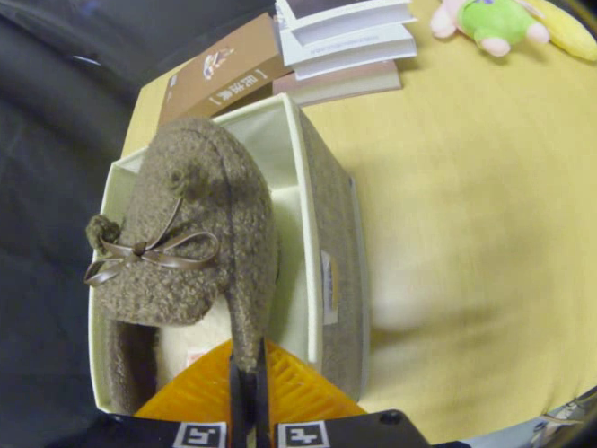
**Question:** Which is closer to the camera if you compare pixel (492, 224) and pixel (72, 108)?
**Answer:** pixel (492, 224)

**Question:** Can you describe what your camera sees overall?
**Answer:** A pale fabric-sided box sits on a light wood-coloured table, with a fuzzy brown knitted item with pompoms and a ribbon bow held over it by the orange-fingered gripper. Behind the box are a brown box and a stack of white and brown items that look like books or boxes. A colourful plush toy and something yellow lie near the far edge of the table.

**Question:** How far off is pixel (446, 275) from whoever took this picture? (in centimetres) Roughly is fine.
**Answer:** 25 cm

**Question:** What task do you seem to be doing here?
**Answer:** I seem to be moving a fuzzy brown knitted item into or out of a box.

**Question:** Say which is more distant from the camera: pixel (374, 55) or the counter @ (506, 210).
**Answer:** pixel (374, 55)

**Question:** Range to pixel (438, 235)? (in centimetres) Roughly is fine.
**Answer:** 27 cm

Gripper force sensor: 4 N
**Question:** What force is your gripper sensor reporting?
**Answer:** 4 N

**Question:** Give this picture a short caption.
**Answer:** Gripper holding a fuzzy brown item over a box

